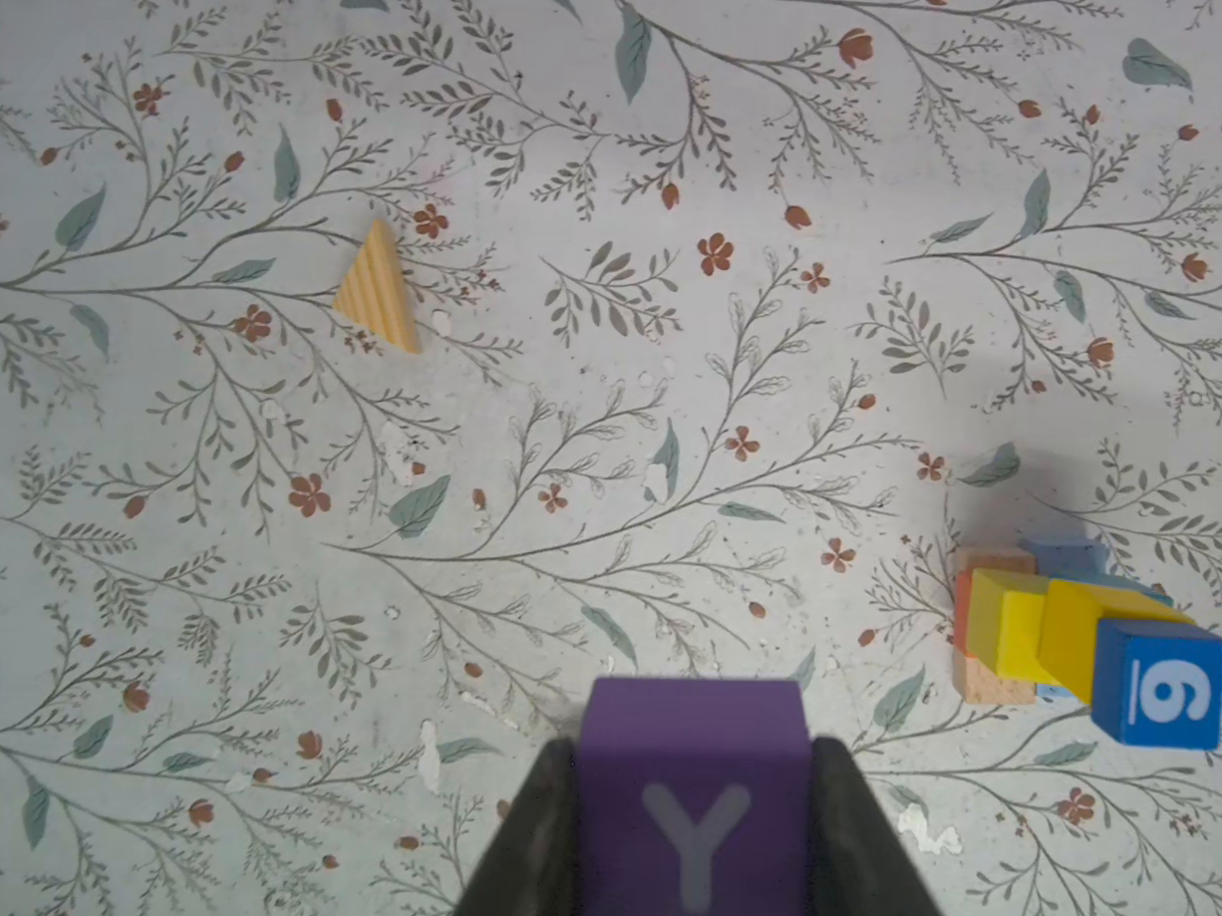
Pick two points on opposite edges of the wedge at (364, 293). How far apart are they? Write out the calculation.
Actual size ≈ 3.1 cm
Edges: (333, 301), (406, 284)
Size in the image = √((406 − 333)² + (301 − 284)²) = 75 px
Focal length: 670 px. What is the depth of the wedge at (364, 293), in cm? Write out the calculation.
Distance = focal length × actual size ÷ size in the image = 670 × 3.1 ÷ 75 = 27.7 cm
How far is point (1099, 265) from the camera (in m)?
0.29
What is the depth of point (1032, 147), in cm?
29.6
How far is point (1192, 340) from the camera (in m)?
0.29
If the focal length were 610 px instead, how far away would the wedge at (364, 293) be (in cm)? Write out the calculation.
Distance = focal length × actual size ÷ size in the image = 610 × 3.1 ÷ 75 = 25.2 cm
